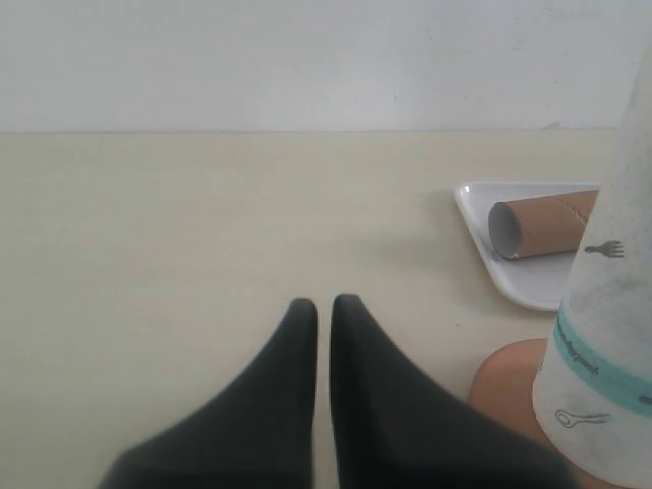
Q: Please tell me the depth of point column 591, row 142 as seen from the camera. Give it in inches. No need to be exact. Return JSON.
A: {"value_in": 26}
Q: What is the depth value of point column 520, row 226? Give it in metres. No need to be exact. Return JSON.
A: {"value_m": 0.42}
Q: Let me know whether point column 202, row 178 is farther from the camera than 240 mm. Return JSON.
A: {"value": true}
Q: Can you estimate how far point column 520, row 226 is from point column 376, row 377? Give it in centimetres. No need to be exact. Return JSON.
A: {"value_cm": 37}
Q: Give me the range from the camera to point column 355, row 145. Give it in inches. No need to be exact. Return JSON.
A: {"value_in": 26}
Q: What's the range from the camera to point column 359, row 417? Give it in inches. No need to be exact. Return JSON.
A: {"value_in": 3}
